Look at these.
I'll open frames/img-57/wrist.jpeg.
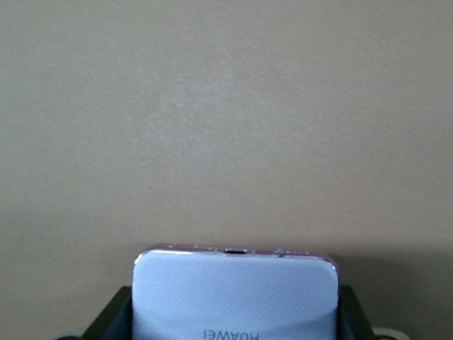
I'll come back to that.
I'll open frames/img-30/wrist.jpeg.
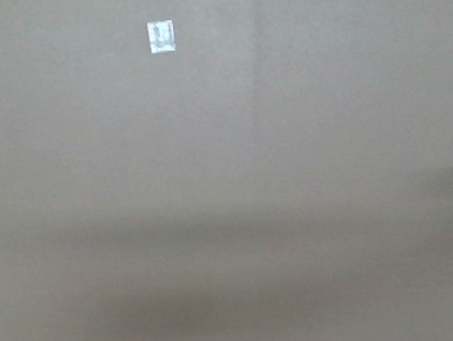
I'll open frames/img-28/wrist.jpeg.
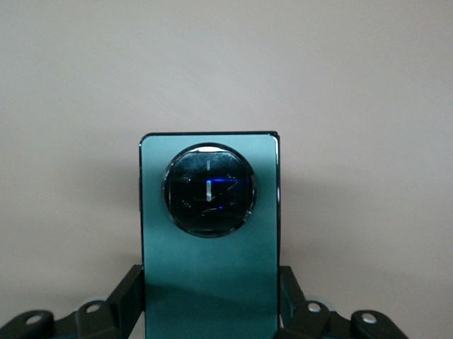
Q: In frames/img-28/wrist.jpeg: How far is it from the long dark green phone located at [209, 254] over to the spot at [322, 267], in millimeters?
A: 117 millimetres
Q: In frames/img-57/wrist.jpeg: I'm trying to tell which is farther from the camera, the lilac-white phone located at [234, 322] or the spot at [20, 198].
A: the spot at [20, 198]
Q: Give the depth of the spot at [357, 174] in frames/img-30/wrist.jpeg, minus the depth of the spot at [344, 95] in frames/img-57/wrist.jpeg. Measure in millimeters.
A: 432 millimetres
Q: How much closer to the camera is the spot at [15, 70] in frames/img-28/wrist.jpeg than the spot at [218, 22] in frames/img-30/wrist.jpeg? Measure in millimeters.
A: 387 millimetres
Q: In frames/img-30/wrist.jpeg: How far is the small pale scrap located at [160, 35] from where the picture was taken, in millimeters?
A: 571 millimetres
